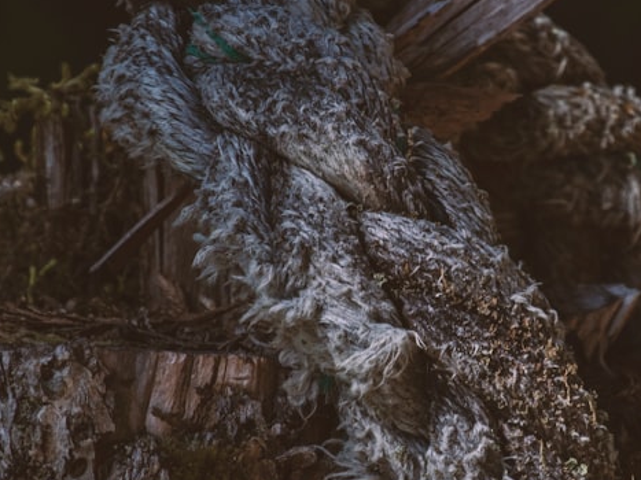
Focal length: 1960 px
- If I'm looking through this camera, how far away is the small twig @ (144,226)?
- Around 0.468 meters.
- If I'm looking through this camera, how far away is the spot at (472,413)?
- Around 0.421 meters.
- Of the two, the spot at (45,251) and the spot at (412,259), which is closest to the camera?
- The spot at (412,259).
- Say the depth of the spot at (481,6).
- Around 0.486 meters.
- how far between the spot at (412,259) and the small twig @ (144,226)
- Around 0.078 meters.
